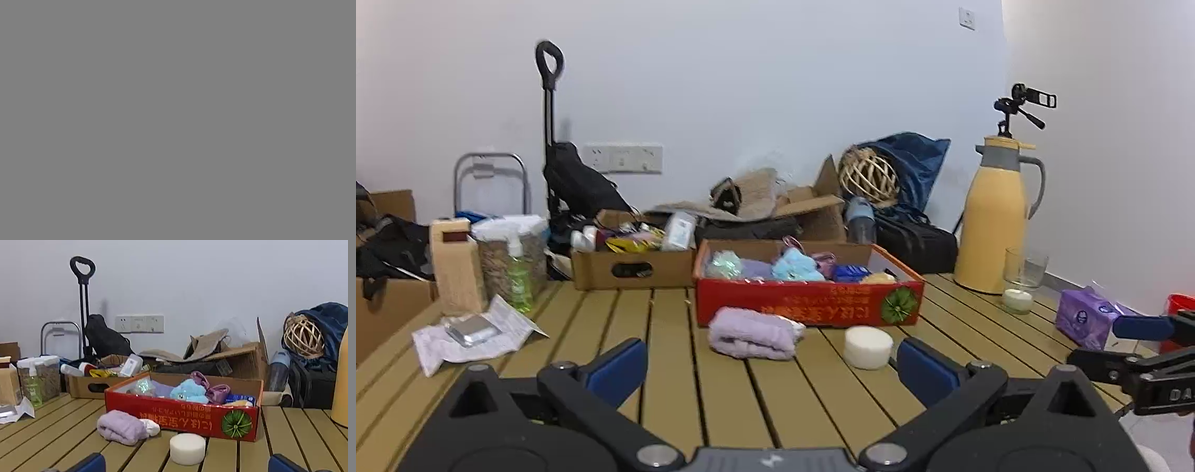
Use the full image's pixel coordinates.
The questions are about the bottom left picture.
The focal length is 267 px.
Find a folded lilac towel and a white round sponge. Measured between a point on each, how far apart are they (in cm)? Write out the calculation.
Folded lilac towel: pixel (123, 427), depth: about 46.6 cm
White round sponge: pixel (187, 449), depth: about 41.2 cm
Difference across the image: about 11.8 cm
Depth difference = 46.6 - 41.2 = 5.4 cm
Distance = sqrt(difference across the image^2 + depth difference^2) = sqrt(11.8^2 + 5.4^2) = 13.0 cm
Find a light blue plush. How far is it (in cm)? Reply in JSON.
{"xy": [187, 390], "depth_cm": 61.7}
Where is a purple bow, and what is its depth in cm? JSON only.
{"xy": [216, 390], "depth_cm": 66.0}
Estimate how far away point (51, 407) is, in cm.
67.2
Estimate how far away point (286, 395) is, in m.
0.722
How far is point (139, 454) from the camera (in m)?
0.441
